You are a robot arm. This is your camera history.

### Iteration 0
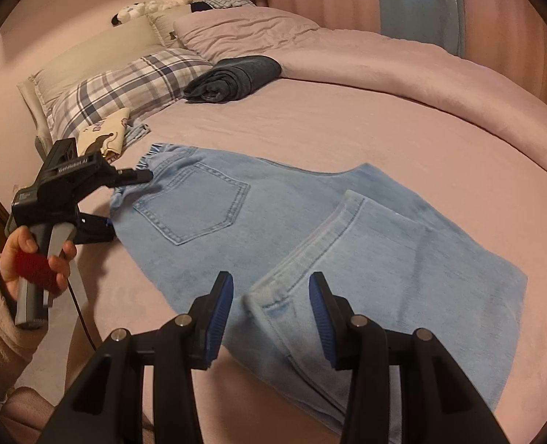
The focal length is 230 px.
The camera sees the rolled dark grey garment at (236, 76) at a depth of 17.5 inches.
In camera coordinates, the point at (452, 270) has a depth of 5.7 inches.
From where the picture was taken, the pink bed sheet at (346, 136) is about 12.3 inches away.

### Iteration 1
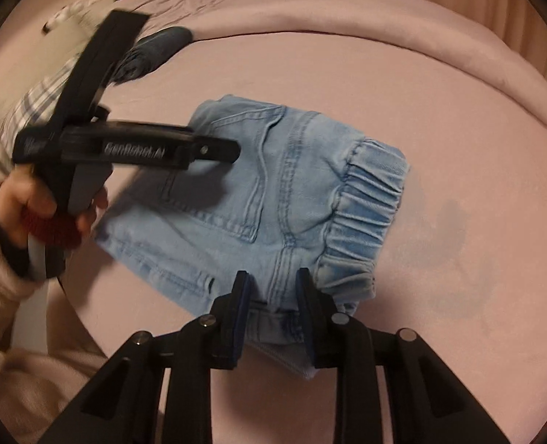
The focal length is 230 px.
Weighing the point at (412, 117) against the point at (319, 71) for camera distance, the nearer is the point at (412, 117).
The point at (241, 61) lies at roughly 13.2 inches from the camera.
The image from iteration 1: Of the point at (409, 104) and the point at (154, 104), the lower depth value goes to the point at (409, 104).
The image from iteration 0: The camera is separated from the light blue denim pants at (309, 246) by 6.9 inches.
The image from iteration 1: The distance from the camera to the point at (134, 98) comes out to 14.3 inches.
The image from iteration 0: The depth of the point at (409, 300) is 5.5 inches.
